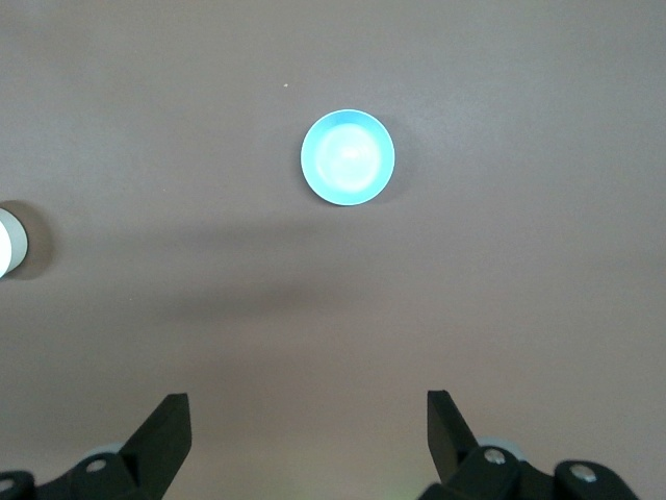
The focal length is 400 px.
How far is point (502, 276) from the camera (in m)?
0.576
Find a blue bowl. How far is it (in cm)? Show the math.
Location: (348, 153)
Edge pixels: (347, 109), (347, 204)
Apparent size = 204 - 109 = 95 px
True size ≈ 12.4 cm
Distance = focal length * true size / apparent size = 400 * 12.4 / 95 = 52.2 cm
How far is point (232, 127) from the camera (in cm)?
55.2
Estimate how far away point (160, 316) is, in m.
0.606
